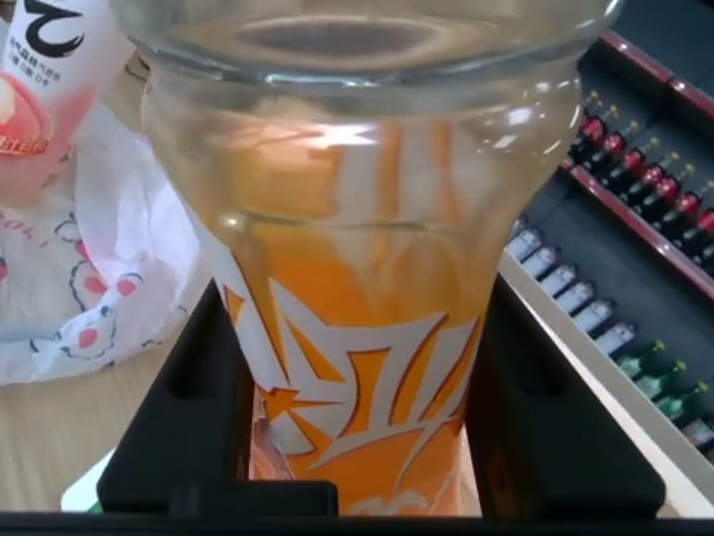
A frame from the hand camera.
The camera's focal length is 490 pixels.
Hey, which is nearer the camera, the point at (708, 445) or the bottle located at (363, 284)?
The bottle located at (363, 284).

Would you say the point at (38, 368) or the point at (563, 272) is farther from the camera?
The point at (563, 272).

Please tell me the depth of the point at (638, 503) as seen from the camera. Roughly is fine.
65 mm.

